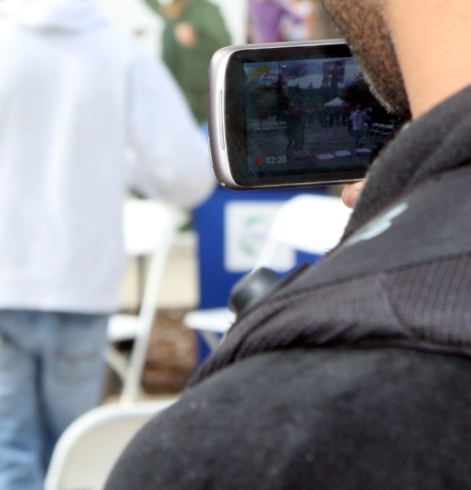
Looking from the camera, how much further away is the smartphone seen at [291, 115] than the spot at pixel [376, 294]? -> 15.9 cm
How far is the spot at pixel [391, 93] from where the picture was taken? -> 40.4 cm
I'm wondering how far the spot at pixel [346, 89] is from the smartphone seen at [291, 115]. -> 2.5 cm
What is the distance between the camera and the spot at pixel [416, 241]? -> 34.1 cm
